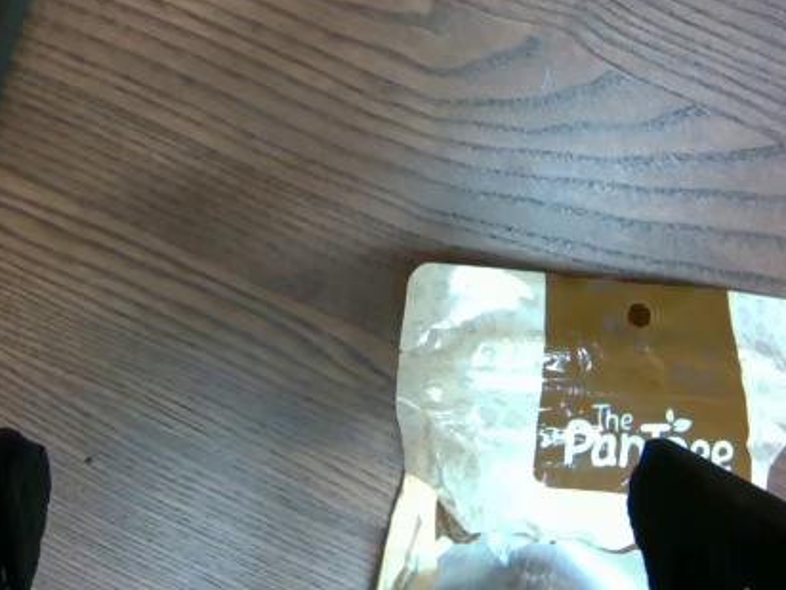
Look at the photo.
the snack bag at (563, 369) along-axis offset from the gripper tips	84mm
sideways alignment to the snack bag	right: 72mm
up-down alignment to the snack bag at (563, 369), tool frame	down: 45mm
